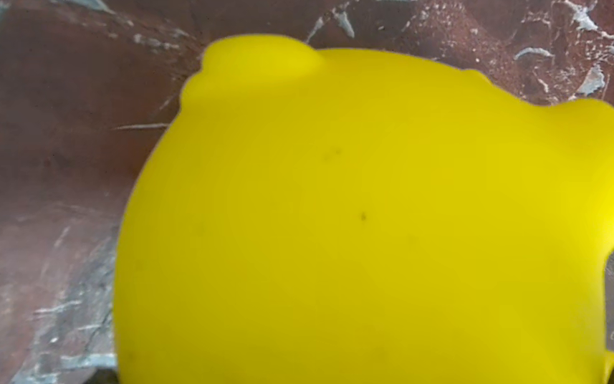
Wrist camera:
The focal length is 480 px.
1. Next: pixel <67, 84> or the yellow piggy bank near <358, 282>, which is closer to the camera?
yellow piggy bank near <358, 282>
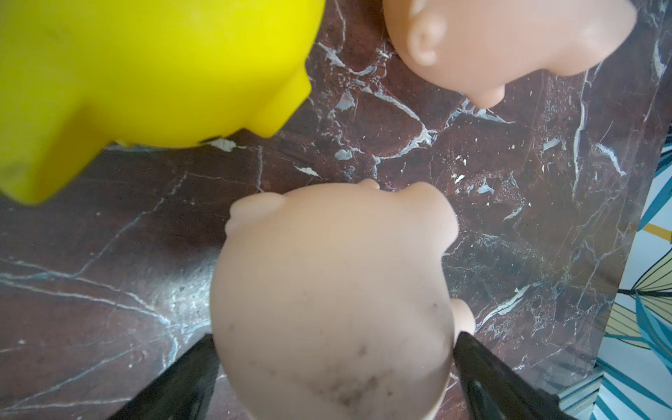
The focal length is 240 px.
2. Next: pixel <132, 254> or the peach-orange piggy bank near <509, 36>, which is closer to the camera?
peach-orange piggy bank near <509, 36>
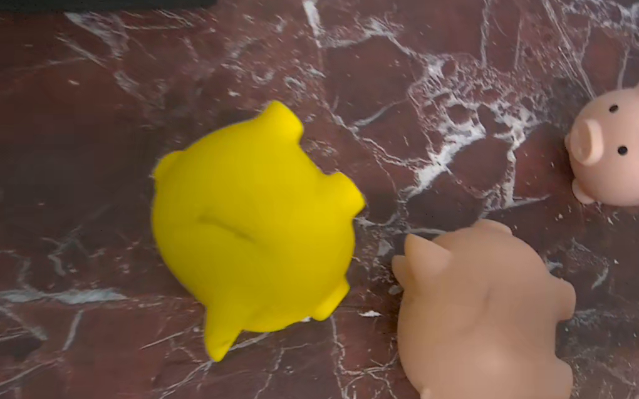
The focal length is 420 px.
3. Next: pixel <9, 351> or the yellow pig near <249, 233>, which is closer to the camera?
yellow pig near <249, 233>
